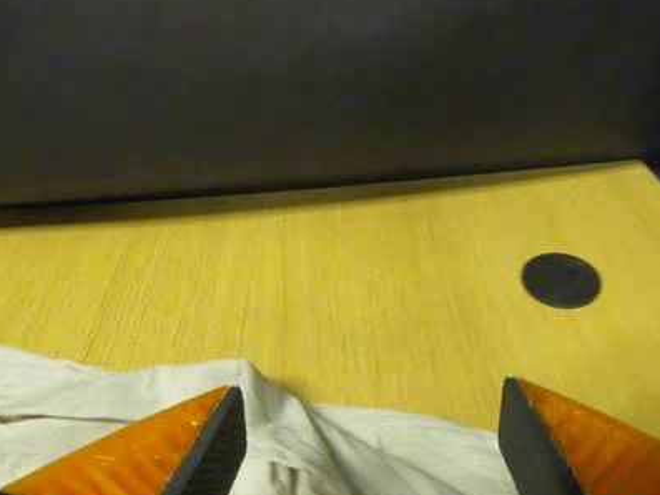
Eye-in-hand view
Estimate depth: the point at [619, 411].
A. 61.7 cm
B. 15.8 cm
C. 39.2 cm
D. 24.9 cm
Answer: D.
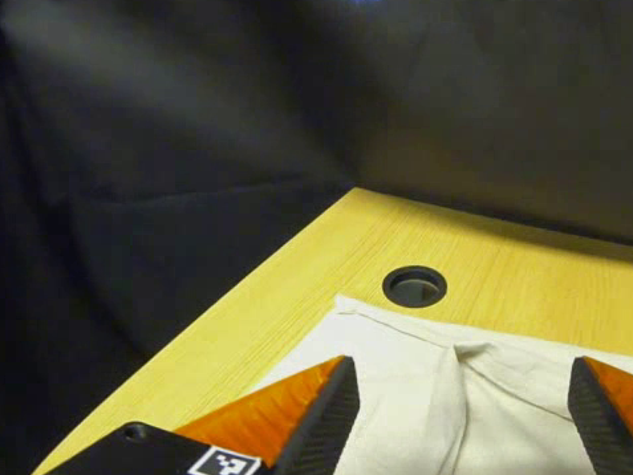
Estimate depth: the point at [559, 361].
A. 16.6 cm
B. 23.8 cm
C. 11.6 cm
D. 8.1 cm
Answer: B.
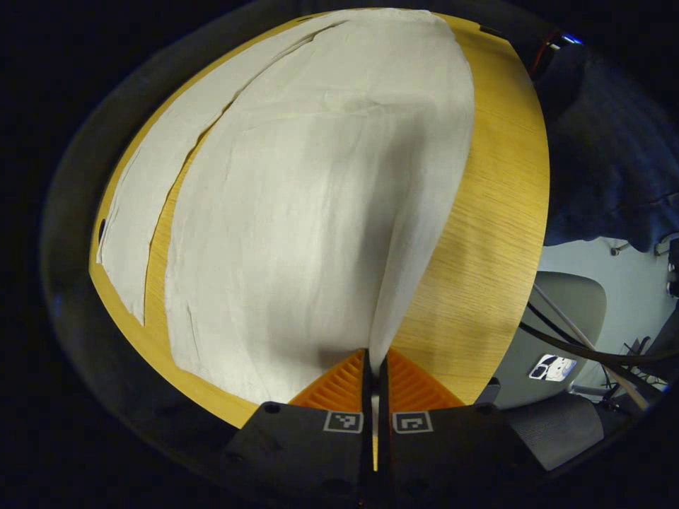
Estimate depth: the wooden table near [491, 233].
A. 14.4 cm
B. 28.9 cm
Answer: A.
